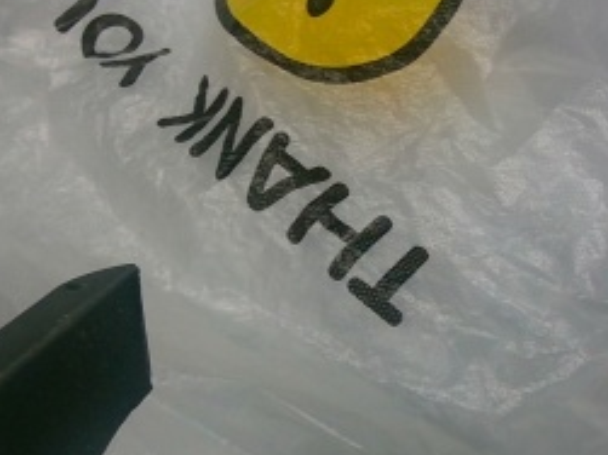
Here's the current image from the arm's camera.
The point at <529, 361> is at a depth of 0.15m.
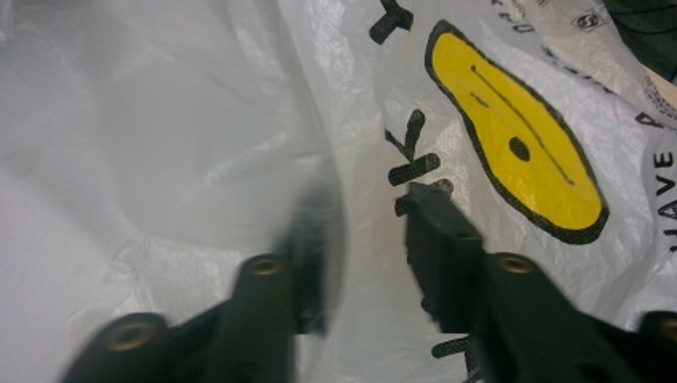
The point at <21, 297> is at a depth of 0.18m.
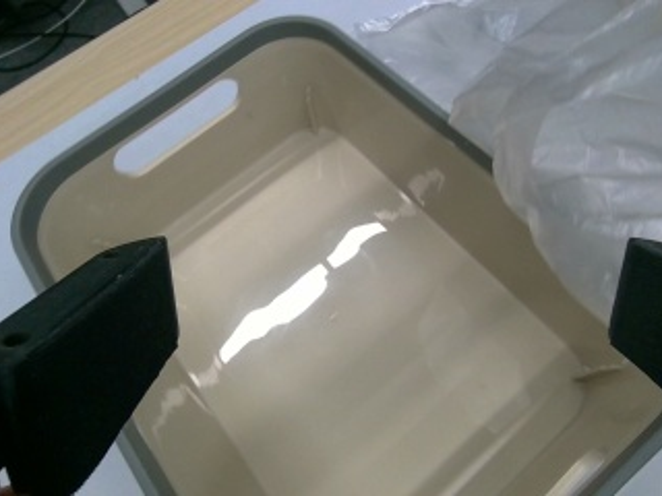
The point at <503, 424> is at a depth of 0.23m.
